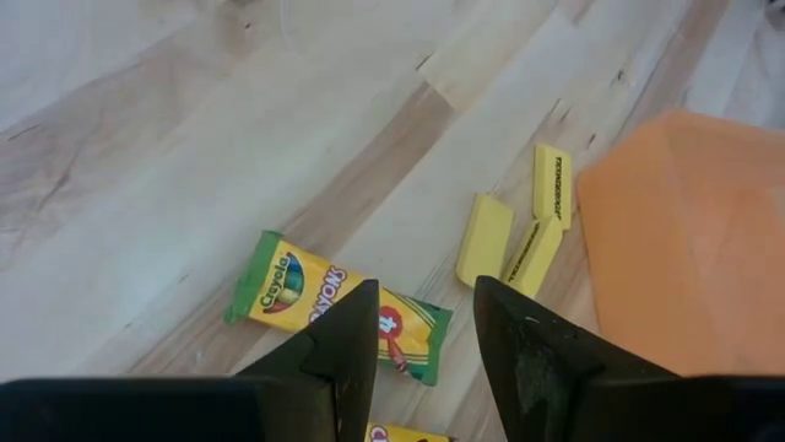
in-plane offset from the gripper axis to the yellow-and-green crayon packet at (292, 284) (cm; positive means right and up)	(-5.3, -2.5)
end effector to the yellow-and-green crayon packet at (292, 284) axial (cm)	5.1
